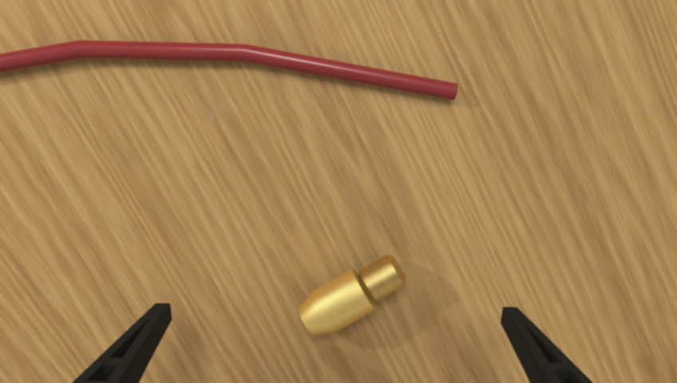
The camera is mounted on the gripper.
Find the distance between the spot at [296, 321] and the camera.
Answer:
About 17.8 centimetres.
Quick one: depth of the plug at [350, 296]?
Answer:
That's 16.1 centimetres.
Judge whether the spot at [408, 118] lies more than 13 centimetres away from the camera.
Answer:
Yes
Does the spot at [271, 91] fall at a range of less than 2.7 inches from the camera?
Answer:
No
